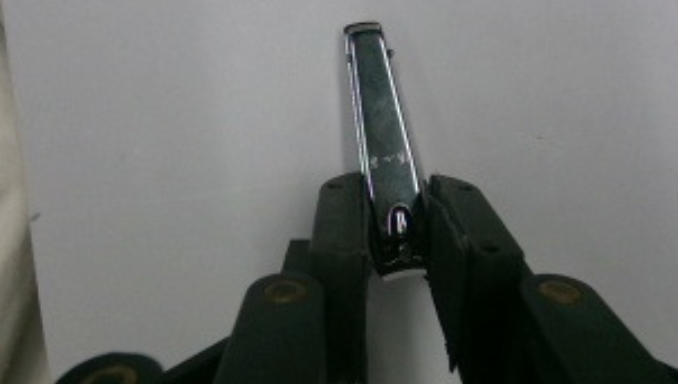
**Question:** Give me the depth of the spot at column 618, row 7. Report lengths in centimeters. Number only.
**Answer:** 11.2

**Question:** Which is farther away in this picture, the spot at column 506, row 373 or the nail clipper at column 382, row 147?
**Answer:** nail clipper at column 382, row 147

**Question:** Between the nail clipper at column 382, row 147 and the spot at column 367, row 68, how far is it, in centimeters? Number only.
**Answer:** 1.6

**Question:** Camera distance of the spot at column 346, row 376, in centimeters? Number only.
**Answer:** 6.9

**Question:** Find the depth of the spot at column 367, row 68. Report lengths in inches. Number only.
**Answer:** 3.7

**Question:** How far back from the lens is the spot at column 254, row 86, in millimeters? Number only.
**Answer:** 114

